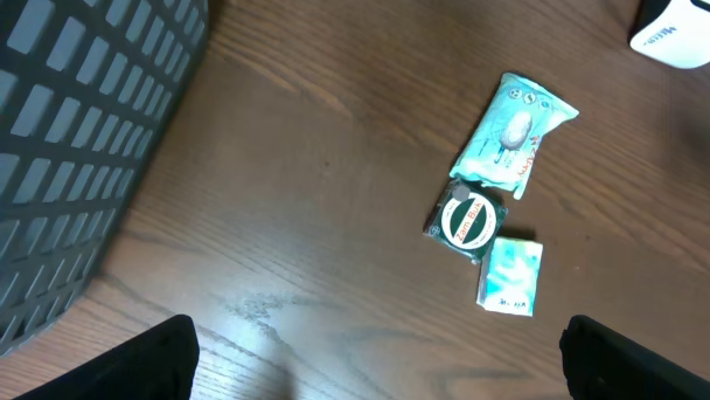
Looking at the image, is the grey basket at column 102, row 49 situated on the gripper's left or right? left
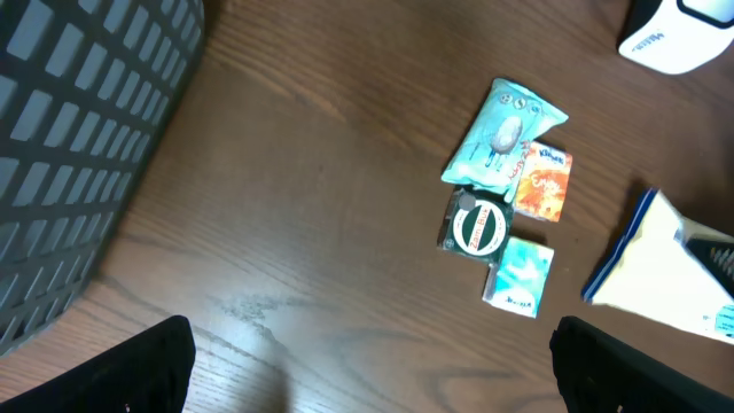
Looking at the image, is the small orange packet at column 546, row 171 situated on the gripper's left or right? right
